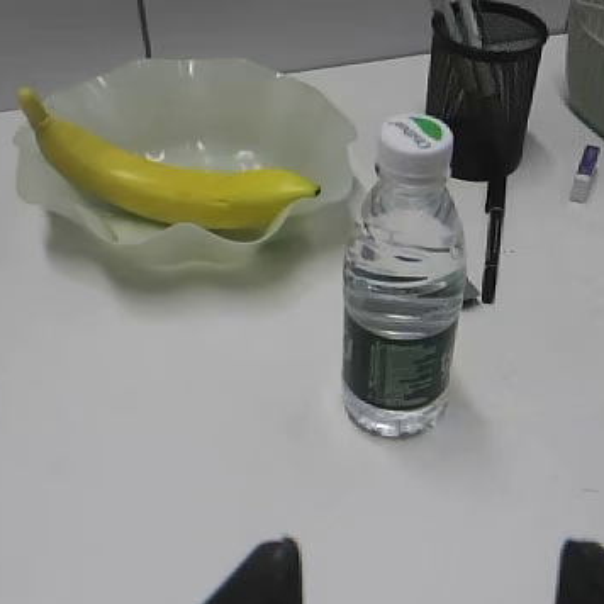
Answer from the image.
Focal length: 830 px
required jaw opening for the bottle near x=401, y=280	5.7 cm.
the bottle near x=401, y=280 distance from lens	37.4 cm.
